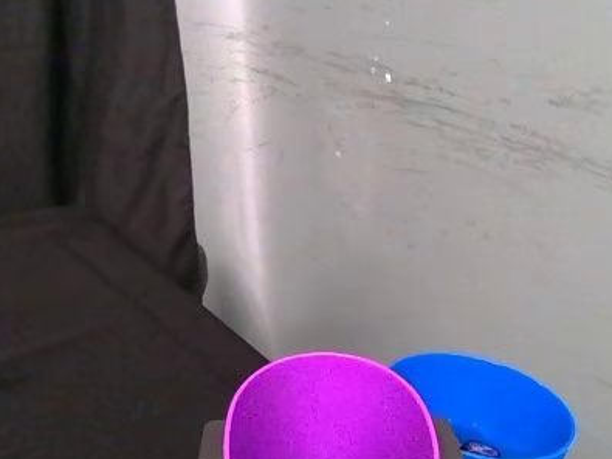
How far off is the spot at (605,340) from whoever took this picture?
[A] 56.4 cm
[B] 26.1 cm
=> A
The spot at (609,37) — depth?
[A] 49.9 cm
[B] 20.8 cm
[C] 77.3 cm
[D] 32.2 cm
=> A
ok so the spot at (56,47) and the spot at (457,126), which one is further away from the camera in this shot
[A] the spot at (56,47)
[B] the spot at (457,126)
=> A
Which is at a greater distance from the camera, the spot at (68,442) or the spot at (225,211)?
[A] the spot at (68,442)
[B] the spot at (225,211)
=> B
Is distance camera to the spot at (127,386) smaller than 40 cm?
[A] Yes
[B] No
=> B
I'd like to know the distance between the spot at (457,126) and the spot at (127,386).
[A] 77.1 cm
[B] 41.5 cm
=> B
